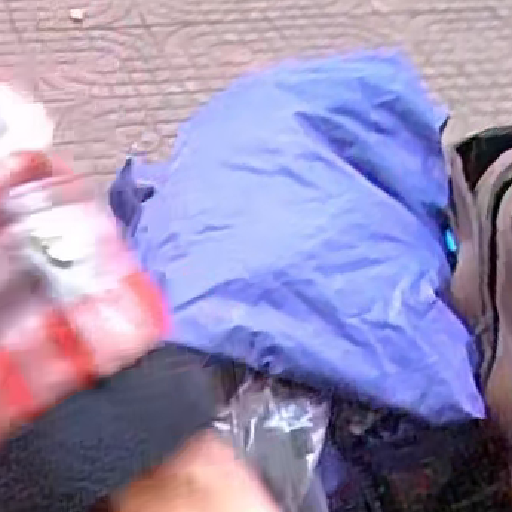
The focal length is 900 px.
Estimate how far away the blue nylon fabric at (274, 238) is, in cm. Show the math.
Opposite edges: (109, 195), (449, 195)
True size ≈ 26.9 cm
Size in pixels = 449 - 109 = 340 px
Distance from the camera = focal length * true size / size in pixels = 900 * 26.9 / 340 = 71.2 cm
